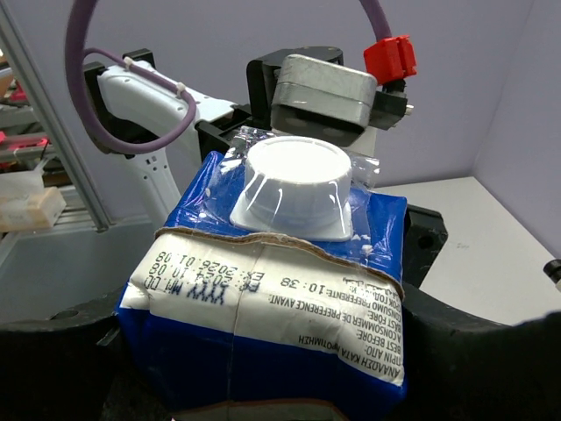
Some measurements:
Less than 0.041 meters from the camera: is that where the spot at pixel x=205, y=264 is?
no
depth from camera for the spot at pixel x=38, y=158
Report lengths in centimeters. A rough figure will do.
114 centimeters
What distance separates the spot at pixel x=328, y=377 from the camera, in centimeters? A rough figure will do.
7 centimeters
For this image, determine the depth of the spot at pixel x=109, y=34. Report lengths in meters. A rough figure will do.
0.64 meters
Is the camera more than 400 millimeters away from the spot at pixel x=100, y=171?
yes
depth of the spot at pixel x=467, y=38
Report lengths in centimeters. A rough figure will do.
74 centimeters
